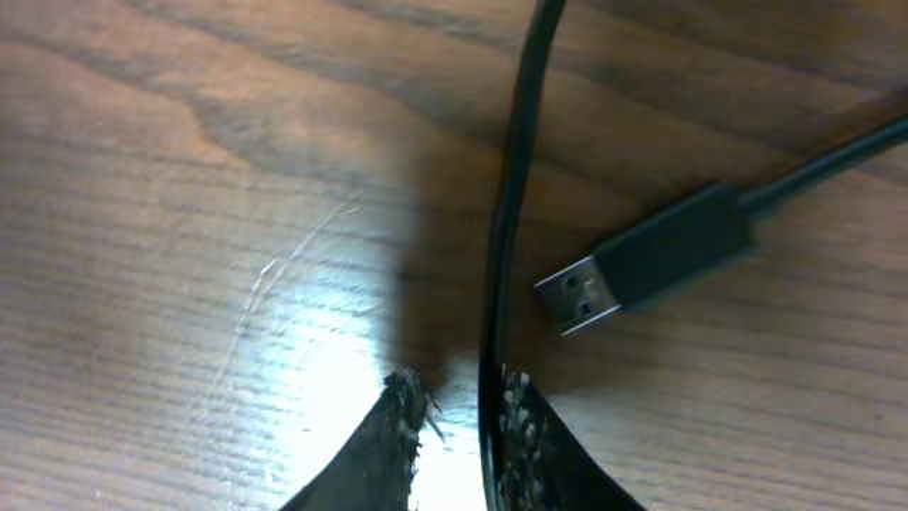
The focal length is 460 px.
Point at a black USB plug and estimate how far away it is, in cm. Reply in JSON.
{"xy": [691, 236], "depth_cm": 9.2}
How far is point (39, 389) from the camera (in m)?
0.116
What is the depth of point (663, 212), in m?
0.092
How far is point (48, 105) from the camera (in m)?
0.102
